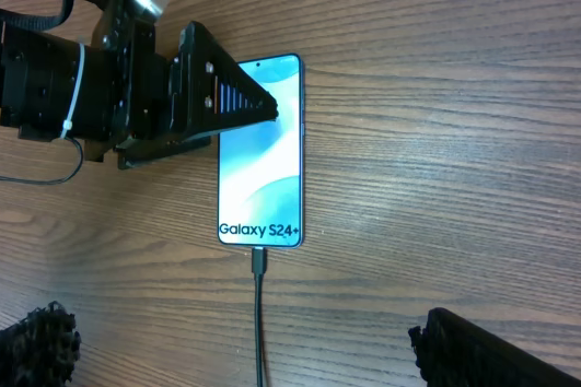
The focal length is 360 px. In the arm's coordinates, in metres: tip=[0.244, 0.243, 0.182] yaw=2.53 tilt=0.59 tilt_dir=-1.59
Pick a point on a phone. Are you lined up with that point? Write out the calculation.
Phone: pixel (260, 148)
Spot straight below the gripper: (342, 252)
Gap right in the picture ≈ -0.065 m
Gap up in the picture ≈ 0.084 m
Picture right, in the arm's axes = (cos(yaw), sin(yaw)) = (cos(2.53), sin(2.53)) = (-0.819, 0.574)
Picture up, in the arm's axes = (-sin(yaw), cos(yaw)) = (-0.574, -0.819)
Move = gap right · picture right + gap up · picture up = -0.065 · (-0.819, 0.574) + 0.084 · (-0.574, -0.819) = (0.005, -0.106) m
New position = tip + move = (0.244, 0.243) + (0.005, -0.106) = (0.249, 0.137) m
Length of the move = √(0.005² + (-0.106)²) = 0.106 m
Lined up (within 0.02 m)? 0.106 ≥ 0.02, so no
